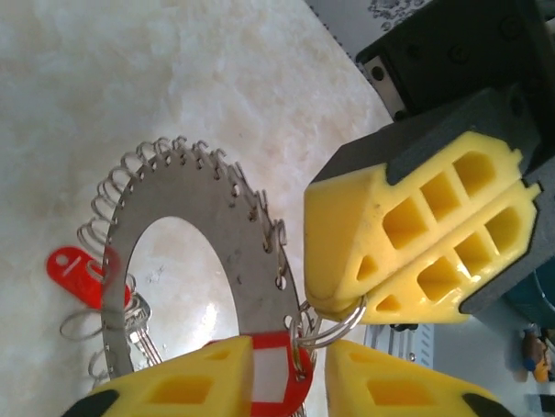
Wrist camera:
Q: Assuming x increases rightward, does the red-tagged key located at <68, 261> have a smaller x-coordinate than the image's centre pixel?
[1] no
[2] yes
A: [2]
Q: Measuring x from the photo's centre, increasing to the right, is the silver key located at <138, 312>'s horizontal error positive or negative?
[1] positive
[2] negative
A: [2]
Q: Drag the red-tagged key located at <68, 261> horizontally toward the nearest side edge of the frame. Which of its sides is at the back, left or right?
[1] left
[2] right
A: [2]
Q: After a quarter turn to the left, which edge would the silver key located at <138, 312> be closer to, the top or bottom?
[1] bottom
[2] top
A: [1]
